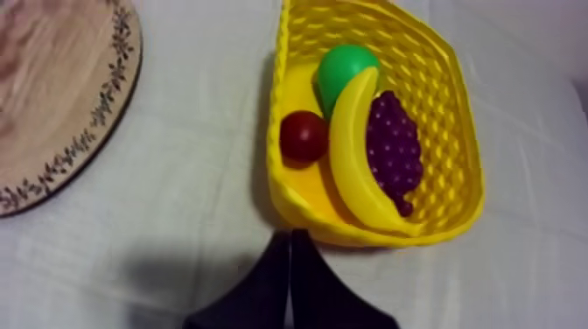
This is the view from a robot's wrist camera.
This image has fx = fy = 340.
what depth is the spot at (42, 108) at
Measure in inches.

10.0

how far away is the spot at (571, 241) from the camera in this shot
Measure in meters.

0.403

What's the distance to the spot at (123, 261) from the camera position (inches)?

9.4

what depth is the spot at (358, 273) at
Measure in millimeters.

293

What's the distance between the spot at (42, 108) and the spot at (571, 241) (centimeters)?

71.1

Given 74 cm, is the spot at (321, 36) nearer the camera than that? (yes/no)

Yes.

